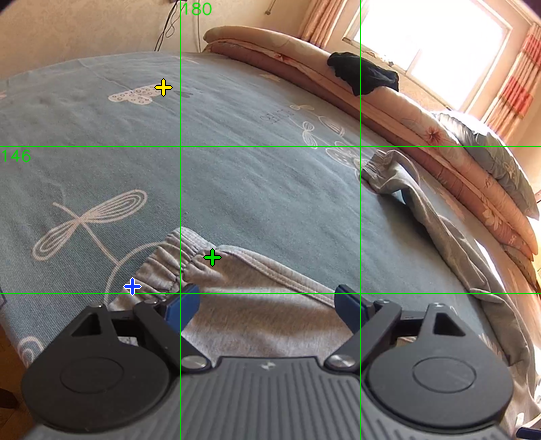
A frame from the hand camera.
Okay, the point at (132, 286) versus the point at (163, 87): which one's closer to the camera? point at (132, 286)
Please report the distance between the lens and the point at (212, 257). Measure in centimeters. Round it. 18
